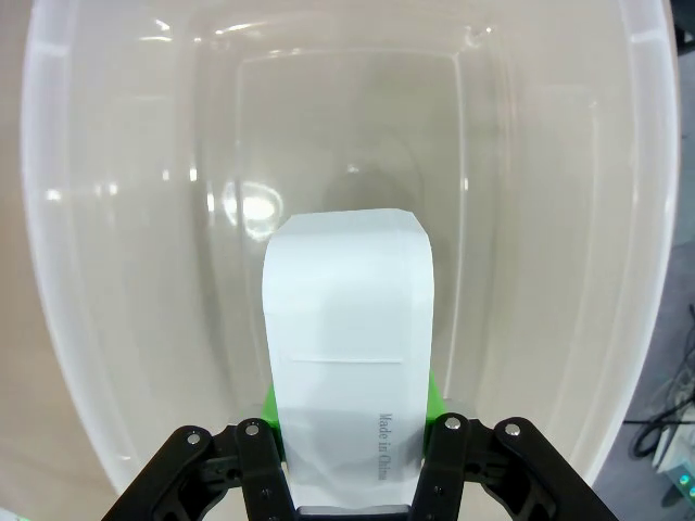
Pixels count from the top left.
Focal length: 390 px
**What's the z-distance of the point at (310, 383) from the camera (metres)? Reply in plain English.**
About 0.104 metres.

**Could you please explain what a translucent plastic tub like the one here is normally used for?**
It is normally used for storing or carrying things.

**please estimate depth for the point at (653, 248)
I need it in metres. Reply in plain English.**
The depth is 0.111 metres.

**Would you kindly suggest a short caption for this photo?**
Gripper holding a white item over a bin

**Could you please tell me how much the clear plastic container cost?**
I'm sorry, but the price can't be told from this photo.

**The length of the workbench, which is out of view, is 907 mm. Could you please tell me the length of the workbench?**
907 mm

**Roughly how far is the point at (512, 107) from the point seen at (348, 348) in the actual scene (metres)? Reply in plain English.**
0.159 metres

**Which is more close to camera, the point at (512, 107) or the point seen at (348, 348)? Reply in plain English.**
I'd say the point seen at (348, 348).

